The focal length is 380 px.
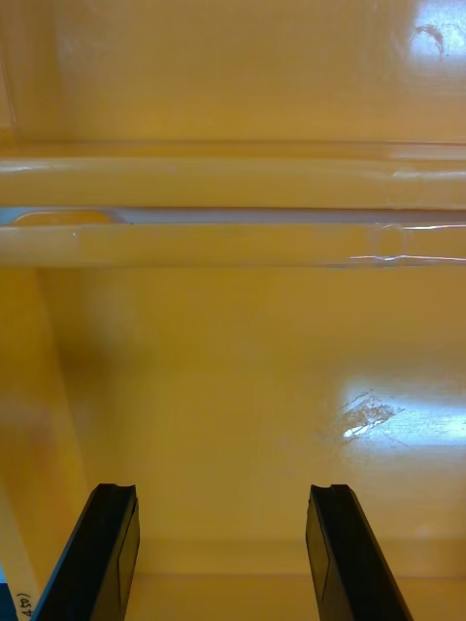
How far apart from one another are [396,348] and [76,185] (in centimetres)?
18.4

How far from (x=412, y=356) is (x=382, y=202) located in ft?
0.42

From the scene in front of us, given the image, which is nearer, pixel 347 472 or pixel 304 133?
pixel 304 133

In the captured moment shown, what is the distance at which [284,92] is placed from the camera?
0.17m

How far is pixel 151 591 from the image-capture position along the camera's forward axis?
0.927ft

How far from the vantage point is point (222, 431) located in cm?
24.0

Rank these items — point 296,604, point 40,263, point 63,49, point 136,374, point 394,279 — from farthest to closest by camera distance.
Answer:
1. point 296,604
2. point 136,374
3. point 394,279
4. point 63,49
5. point 40,263

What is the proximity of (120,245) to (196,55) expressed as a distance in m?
0.10

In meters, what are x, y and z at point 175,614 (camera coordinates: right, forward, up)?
(-0.035, 0.267, -0.215)

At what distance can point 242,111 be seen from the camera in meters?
0.17

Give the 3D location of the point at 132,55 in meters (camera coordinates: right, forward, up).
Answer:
(-0.039, 0.161, 0.108)

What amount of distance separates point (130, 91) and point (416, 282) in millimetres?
168

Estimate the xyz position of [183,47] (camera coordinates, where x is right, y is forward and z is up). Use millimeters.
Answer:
(-18, 160, 111)

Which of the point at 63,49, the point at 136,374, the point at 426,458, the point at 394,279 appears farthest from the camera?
the point at 426,458

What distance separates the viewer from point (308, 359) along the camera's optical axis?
0.721 feet

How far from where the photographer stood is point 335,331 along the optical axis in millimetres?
213

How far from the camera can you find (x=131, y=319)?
0.21 meters

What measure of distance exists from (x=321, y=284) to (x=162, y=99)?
0.12m

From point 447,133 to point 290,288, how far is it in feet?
0.33

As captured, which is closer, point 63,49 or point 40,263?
point 40,263

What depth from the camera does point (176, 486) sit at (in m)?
0.26

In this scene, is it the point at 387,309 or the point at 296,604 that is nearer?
the point at 387,309

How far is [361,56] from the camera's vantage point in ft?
0.53
